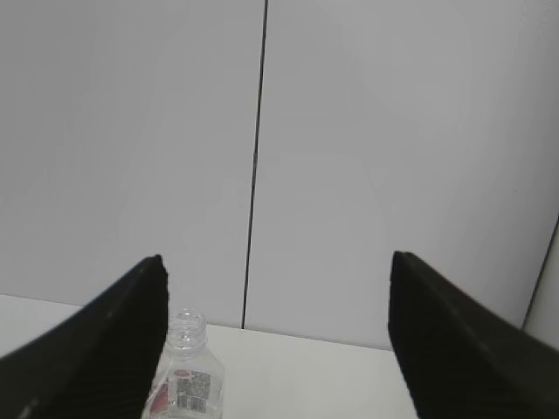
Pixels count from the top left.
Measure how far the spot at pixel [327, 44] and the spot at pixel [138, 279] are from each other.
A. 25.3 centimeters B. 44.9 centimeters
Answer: B.
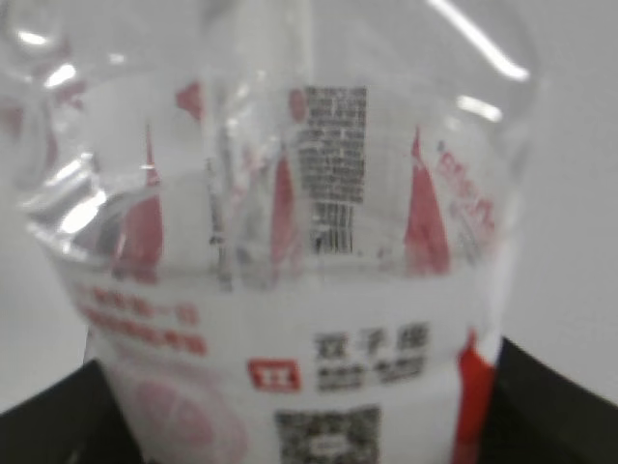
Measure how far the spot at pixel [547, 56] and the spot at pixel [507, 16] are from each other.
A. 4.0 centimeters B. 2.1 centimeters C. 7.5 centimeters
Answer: A.
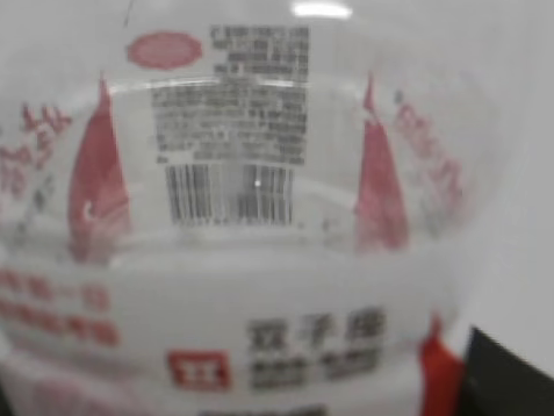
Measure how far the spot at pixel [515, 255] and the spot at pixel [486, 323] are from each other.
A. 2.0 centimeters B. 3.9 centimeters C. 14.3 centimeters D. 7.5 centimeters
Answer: B.
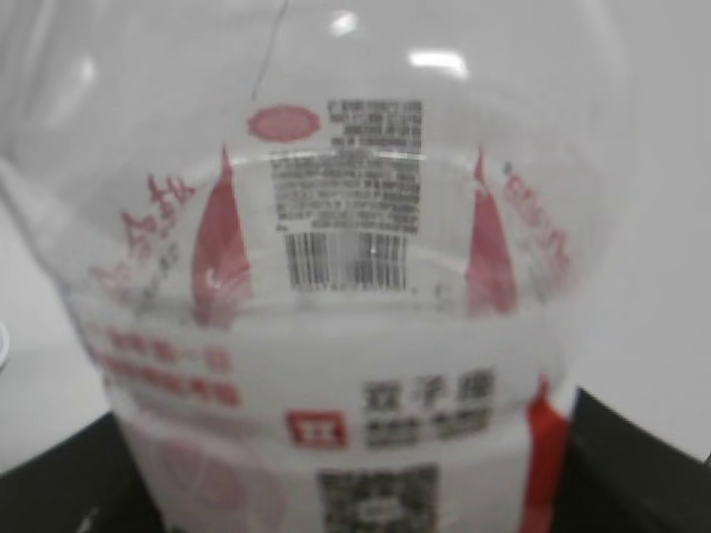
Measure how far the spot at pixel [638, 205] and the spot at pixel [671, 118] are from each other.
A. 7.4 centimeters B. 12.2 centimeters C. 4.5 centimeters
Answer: C.
